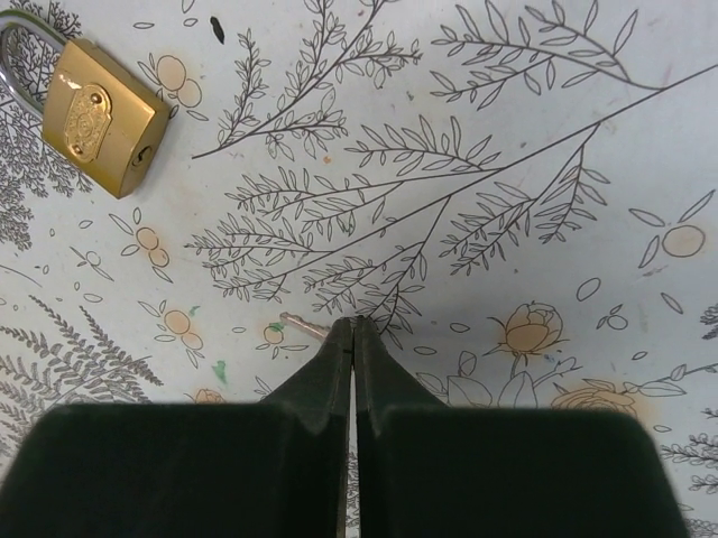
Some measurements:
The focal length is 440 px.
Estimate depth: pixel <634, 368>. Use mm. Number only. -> 132
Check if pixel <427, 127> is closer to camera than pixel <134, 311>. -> Yes.
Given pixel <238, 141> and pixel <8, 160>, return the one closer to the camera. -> pixel <238, 141>
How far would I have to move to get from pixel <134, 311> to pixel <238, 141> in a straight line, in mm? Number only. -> 93
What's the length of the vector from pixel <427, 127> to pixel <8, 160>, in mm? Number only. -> 157
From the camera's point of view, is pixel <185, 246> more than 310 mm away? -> No.
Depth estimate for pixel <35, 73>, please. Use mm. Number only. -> 143
